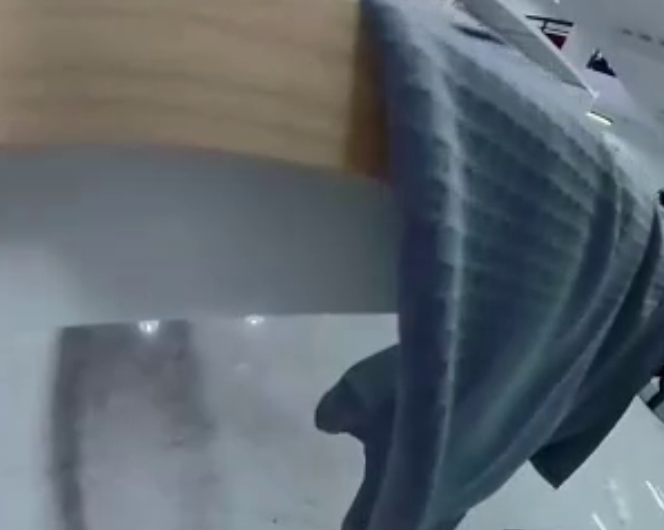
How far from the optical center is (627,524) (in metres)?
0.77

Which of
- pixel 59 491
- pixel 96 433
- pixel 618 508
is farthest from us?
pixel 618 508

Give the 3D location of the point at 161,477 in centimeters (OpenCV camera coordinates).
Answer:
(-41.4, 46.2, 63.4)

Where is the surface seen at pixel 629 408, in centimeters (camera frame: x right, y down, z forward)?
(184.1, 74.7, 149.0)

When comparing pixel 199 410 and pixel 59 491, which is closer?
pixel 59 491

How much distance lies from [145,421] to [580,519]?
1458mm

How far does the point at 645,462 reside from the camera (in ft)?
3.68

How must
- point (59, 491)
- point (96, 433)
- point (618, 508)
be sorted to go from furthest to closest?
point (618, 508), point (96, 433), point (59, 491)

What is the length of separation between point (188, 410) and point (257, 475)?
0.26 m

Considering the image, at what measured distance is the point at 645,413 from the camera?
1.52 m

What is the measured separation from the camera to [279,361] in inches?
41.42

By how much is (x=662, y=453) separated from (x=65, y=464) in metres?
2.74

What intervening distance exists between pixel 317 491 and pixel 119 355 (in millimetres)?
705

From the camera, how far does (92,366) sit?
84.6 cm

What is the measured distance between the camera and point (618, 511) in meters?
0.82

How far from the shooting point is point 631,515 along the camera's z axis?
2.671ft

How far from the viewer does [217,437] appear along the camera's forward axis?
0.76 metres

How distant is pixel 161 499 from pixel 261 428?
0.32 meters

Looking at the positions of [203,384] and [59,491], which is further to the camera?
[203,384]

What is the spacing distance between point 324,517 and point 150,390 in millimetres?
584

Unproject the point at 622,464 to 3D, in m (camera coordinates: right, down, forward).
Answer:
(1.407, 0.845, 1.071)

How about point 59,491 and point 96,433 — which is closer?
point 59,491

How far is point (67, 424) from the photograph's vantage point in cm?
67.7
